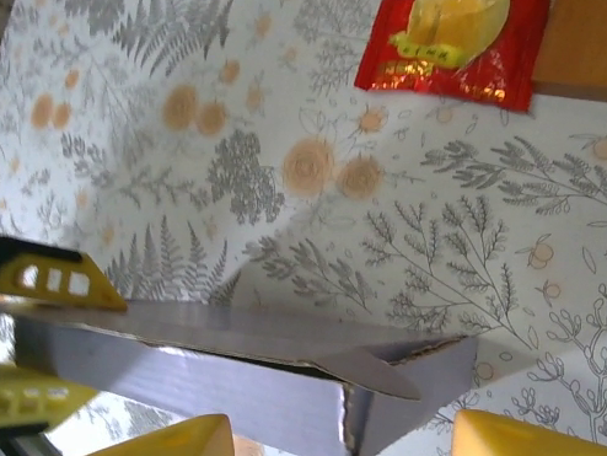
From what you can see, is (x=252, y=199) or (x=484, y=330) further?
(x=252, y=199)

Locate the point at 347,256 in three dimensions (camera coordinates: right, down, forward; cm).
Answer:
(2.8, 1.8, 30.4)

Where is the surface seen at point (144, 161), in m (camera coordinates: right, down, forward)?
(-0.138, -0.057, 0.430)

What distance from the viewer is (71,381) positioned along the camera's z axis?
0.22 metres

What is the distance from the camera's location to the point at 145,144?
1.420 feet

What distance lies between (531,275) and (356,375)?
5.76 inches

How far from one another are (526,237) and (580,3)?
0.12 m

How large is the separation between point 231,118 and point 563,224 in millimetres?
251

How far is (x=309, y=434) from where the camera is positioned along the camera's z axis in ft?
0.48

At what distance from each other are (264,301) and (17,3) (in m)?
0.53

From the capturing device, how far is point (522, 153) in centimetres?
25.5

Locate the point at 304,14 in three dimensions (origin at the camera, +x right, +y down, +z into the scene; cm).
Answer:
(0.1, -15.6, 35.8)

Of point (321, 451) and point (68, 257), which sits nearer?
point (321, 451)

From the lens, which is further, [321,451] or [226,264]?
[226,264]

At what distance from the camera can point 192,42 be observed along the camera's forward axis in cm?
42.2

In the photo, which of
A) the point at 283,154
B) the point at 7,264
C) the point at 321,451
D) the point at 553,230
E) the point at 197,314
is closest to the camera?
the point at 321,451

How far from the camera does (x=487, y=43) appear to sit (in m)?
0.26

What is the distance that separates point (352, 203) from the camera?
309 mm

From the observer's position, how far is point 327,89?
1.099ft

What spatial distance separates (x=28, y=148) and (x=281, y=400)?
1.664ft

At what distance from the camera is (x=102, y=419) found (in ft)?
1.33

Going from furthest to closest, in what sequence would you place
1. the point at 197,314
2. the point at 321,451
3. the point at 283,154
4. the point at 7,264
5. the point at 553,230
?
the point at 283,154, the point at 197,314, the point at 553,230, the point at 7,264, the point at 321,451

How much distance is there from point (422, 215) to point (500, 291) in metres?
0.06
